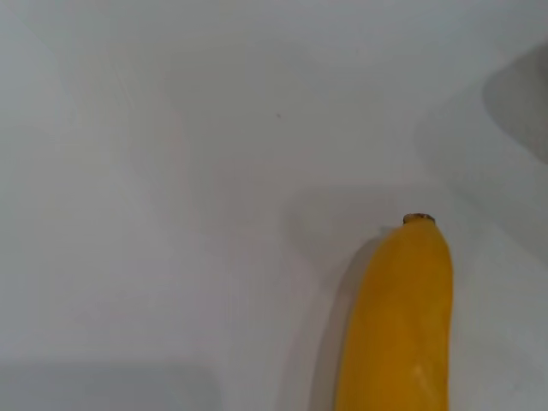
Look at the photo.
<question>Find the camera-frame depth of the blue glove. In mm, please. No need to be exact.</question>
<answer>I can't tell, because I don't see any blue glove.</answer>
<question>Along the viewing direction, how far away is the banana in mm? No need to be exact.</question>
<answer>Roughly 194 millimeters from the viewpoint.</answer>
